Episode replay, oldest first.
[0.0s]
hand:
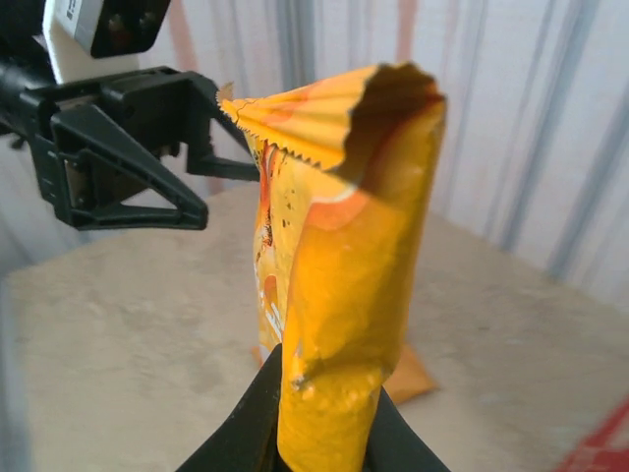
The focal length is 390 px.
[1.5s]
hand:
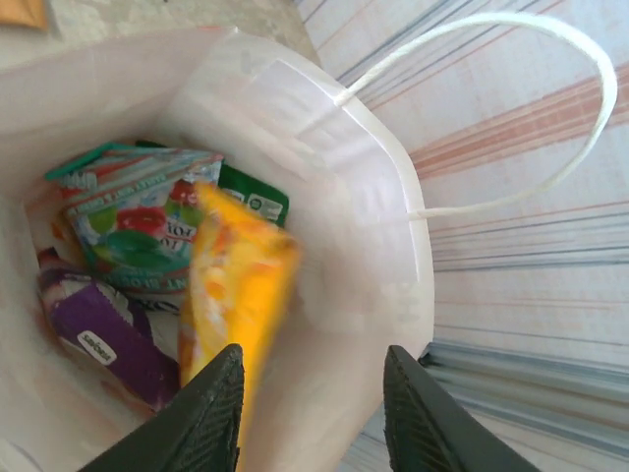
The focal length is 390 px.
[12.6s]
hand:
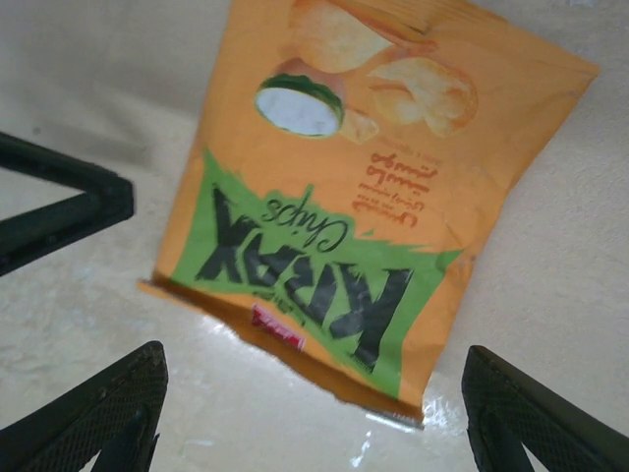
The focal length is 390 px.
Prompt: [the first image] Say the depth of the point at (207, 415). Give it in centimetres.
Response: About 45.4 centimeters.

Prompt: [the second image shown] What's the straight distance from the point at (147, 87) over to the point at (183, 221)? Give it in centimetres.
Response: I'd say 9.6 centimeters.

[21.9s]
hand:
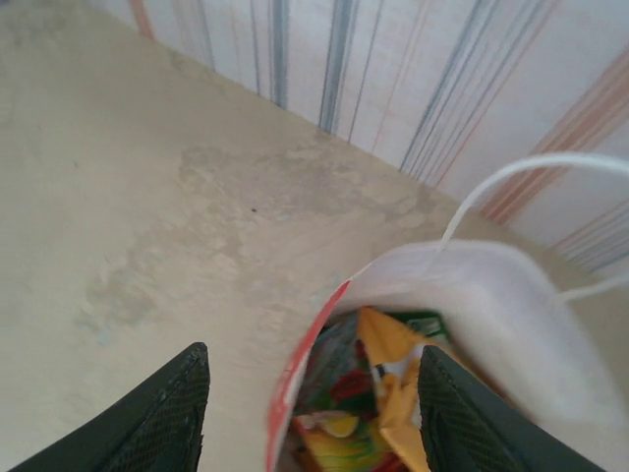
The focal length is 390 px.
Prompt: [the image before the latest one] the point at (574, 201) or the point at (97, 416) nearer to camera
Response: The point at (97, 416), by the look of it.

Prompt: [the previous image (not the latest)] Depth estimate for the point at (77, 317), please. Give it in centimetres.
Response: 25.0 centimeters, roughly.

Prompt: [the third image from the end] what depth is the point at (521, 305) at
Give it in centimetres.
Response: 43.9 centimeters from the camera.

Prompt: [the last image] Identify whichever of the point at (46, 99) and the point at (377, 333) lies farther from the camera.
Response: The point at (46, 99) is the farther one.

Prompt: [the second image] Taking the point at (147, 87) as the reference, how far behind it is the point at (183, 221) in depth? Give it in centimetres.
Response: My estimate is 6.3 centimeters.

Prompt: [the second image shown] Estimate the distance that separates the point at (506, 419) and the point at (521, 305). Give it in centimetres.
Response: It comes to 13.4 centimeters.

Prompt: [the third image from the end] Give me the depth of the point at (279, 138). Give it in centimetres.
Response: I'd estimate 23.8 centimeters.

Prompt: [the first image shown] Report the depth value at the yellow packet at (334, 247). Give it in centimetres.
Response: About 5.3 centimeters from the camera.

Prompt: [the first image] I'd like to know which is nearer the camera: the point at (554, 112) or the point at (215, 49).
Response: Pretty sure it's the point at (554, 112).

